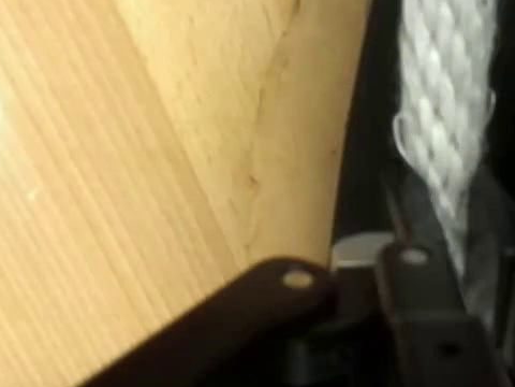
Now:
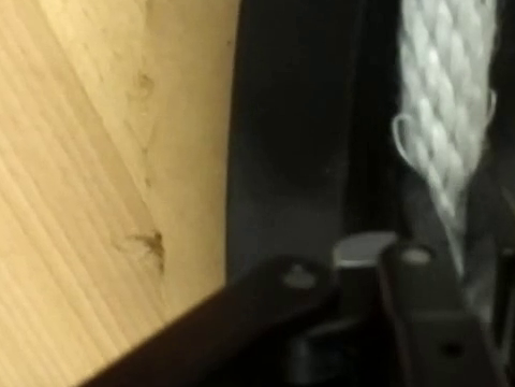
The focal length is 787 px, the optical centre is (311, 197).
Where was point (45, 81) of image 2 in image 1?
[156, 160]
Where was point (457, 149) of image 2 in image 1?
moved
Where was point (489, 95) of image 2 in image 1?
moved
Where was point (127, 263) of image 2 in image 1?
hidden
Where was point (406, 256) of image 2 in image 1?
on the gripper
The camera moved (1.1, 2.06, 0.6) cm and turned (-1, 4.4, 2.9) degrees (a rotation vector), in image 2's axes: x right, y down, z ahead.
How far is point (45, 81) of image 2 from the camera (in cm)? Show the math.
In image 1: (156, 160)
Lens distortion: small
Without the rotation = (156, 160) rotated by (1, -4.4, -2.9) degrees = (90, 155)
Shift in y = 155 − 81 = 74 px
Pixels from centre = 155 − 197 = -42 px
Depth = (focal length × move down − pixels from centre × move ahead) ÷ shift = (787 × 2.06 − (-42) × 0.6) ÷ 74 = (1621.22 − (-25.2)) ÷ 74 = 1646.42 ÷ 74 = 22.2 cm
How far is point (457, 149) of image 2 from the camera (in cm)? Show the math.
In image 1: it moved, so can't triangulate
Estimated depth ≈ 15.4 cm
